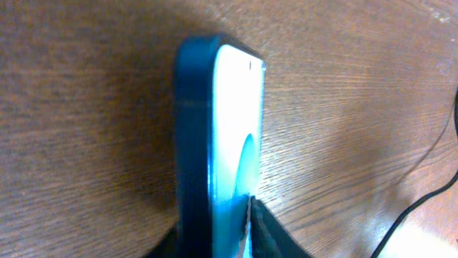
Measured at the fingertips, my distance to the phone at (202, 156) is 47 millimetres.
